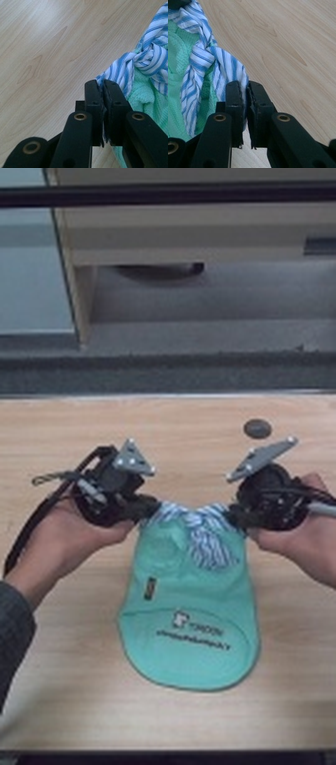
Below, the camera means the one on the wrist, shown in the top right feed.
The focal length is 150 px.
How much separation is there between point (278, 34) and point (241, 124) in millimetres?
236

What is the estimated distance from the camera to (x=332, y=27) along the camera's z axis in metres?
0.310

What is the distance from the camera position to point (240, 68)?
89 millimetres

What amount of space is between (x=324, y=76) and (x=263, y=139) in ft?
0.721

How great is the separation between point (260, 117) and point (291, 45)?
0.225m

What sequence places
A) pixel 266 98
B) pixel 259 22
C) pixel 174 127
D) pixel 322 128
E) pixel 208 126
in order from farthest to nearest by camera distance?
pixel 259 22 → pixel 322 128 → pixel 174 127 → pixel 266 98 → pixel 208 126

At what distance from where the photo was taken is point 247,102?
91 millimetres

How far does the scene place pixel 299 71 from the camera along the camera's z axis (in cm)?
25.8

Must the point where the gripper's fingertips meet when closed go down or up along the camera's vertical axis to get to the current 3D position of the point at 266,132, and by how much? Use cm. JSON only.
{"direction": "down", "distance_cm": 1.8}

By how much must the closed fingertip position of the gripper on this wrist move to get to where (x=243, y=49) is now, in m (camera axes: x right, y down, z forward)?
(-0.008, -0.064, 0.140)

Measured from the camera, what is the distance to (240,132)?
2.97 inches

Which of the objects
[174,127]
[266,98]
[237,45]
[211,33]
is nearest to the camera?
[266,98]

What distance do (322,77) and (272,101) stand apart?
9.6 cm

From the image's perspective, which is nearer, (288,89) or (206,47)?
(206,47)

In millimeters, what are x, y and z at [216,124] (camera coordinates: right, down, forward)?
(-15, 17, 63)

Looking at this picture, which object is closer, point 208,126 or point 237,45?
point 208,126

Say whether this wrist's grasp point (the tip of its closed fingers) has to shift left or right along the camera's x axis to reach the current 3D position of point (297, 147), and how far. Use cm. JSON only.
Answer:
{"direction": "right", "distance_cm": 2.3}

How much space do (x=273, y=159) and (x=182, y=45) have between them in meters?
0.113

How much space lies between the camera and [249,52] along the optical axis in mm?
253

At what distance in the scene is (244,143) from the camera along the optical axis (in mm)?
199

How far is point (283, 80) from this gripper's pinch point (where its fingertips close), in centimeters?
14.5

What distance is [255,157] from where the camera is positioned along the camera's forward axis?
0.196 m

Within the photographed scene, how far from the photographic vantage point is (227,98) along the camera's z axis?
78 millimetres

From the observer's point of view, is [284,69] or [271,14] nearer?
[284,69]

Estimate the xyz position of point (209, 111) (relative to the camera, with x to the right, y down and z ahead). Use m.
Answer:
(-0.029, 0.019, 0.101)

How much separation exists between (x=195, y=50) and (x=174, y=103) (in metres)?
0.126

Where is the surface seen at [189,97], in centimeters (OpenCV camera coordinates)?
(-4.0, 0.9, 9.4)
